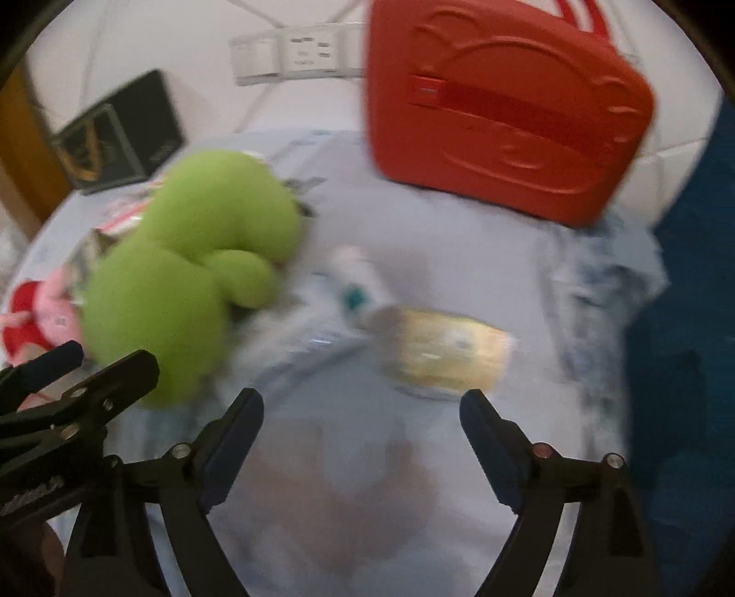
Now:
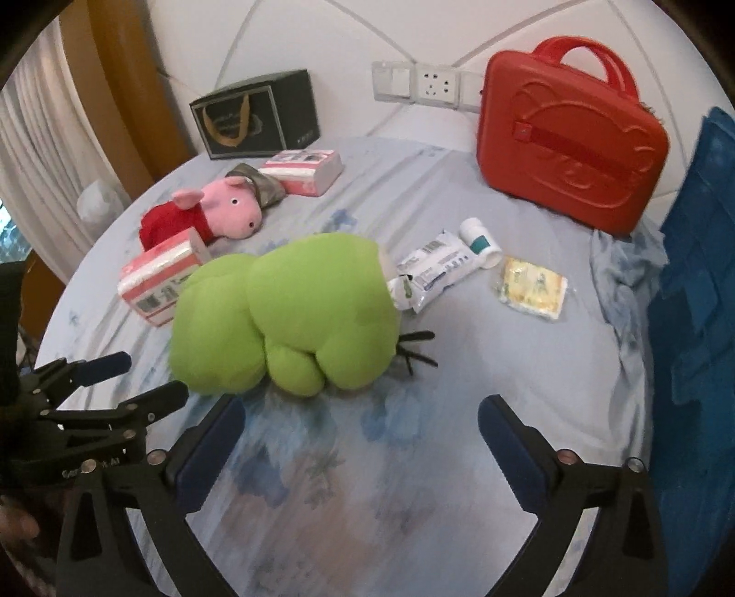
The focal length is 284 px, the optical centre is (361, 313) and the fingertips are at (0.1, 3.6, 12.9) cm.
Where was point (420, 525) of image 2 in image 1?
out of view
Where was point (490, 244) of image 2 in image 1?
[377, 297]
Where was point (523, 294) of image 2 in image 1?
[438, 372]
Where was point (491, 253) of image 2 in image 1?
[378, 313]
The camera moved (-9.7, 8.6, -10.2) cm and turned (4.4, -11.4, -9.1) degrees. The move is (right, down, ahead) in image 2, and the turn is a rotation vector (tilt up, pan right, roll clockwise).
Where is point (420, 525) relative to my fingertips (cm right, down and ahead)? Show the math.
Match in image 1: out of view, so can't triangulate
Depth ≈ 18.0 cm
Right of the camera ≈ 4.8 cm
Down from the camera ≈ 17.2 cm
Offset = (right, down, depth) − fingertips = (4.8, 17.2, 18.0) − (0.1, 3.6, 12.9) = (4.7, 13.6, 5.1) cm
Between the fingers? no
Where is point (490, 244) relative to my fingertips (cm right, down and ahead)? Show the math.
Match in image 1: (377, 297)
Lens distortion: too large to triangulate
Depth ≈ 28.9 cm
Right of the camera ≈ 14.5 cm
Down from the camera ≈ -7.7 cm
Offset = (right, down, depth) − fingertips = (14.5, -7.7, 28.9) − (0.1, 3.6, 12.9) = (14.4, -11.3, 16.0) cm
Between the fingers? no
